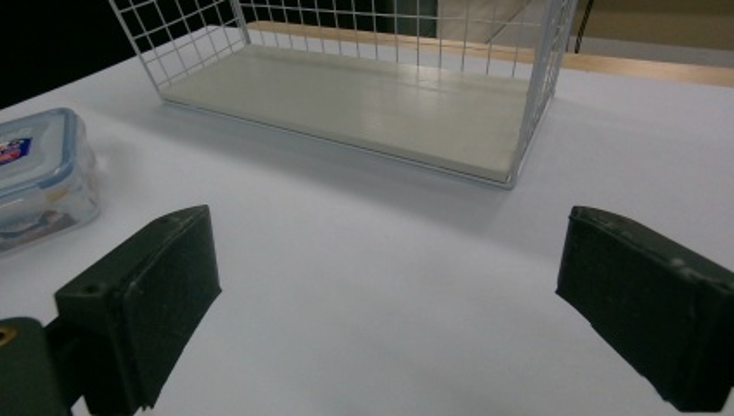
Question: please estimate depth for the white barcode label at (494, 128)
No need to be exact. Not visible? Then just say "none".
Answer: none

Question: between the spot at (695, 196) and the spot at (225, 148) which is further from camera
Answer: the spot at (225, 148)

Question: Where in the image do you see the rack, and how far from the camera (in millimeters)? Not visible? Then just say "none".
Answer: (364, 85), 391 mm

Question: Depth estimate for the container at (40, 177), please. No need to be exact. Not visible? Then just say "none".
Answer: around 271 mm

